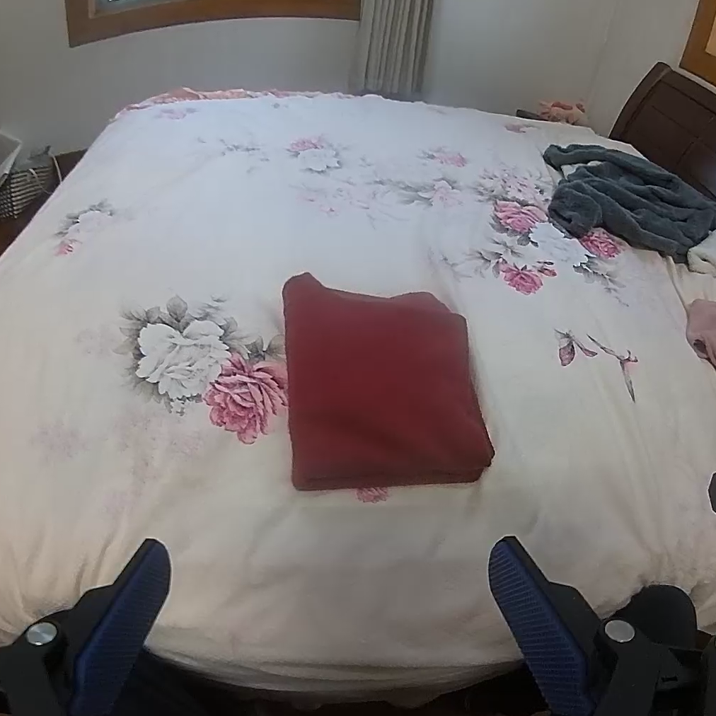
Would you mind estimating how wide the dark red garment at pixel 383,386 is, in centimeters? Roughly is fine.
24
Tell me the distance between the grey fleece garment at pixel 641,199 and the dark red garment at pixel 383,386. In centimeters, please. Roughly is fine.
97
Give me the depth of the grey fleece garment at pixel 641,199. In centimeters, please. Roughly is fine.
81
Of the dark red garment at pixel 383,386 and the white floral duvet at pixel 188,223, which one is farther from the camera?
white floral duvet
